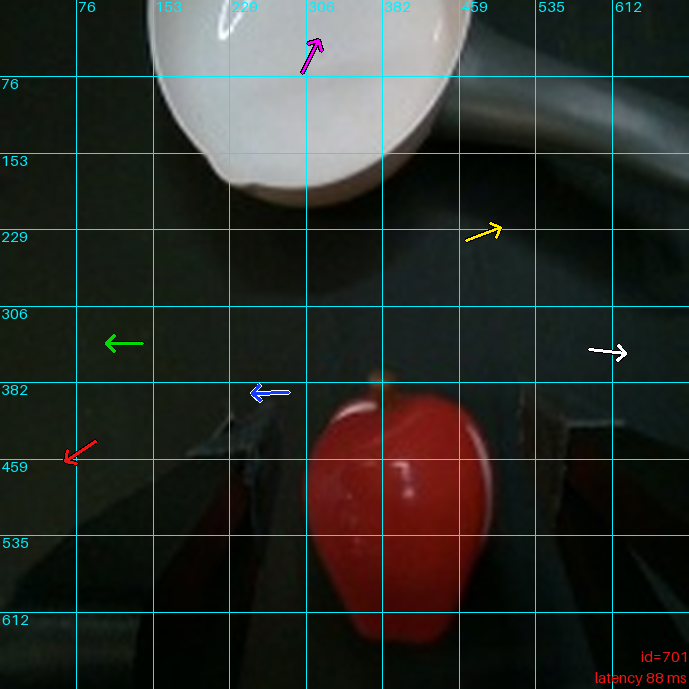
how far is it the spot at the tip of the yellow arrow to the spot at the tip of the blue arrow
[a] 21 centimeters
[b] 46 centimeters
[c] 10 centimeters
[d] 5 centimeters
c
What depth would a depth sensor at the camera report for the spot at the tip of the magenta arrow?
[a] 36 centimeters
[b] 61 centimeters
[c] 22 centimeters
c
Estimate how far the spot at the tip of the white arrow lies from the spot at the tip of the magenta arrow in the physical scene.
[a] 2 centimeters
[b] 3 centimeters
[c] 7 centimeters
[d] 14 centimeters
d
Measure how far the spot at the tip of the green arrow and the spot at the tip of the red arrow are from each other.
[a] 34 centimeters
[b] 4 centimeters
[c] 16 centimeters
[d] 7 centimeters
b
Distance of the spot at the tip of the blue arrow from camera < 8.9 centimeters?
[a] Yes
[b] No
b
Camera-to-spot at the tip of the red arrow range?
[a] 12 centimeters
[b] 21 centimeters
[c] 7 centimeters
b
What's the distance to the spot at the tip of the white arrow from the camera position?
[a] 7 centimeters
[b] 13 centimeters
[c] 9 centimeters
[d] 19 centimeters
d
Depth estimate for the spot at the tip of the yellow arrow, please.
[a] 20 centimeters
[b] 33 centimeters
a
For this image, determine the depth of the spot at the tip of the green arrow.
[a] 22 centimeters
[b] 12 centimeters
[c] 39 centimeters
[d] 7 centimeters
a
